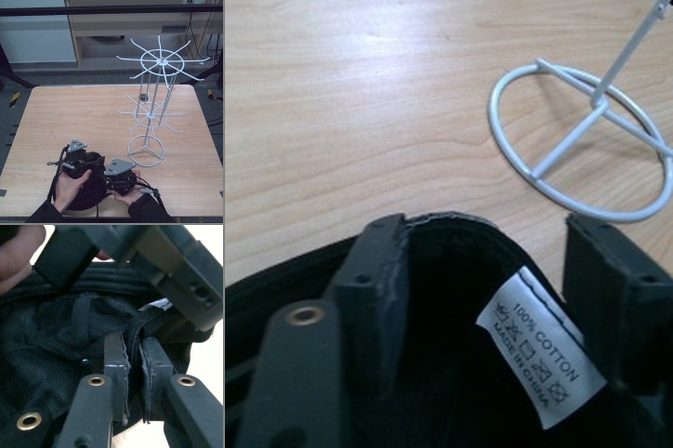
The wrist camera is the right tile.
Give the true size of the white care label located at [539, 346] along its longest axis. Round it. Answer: 3 cm
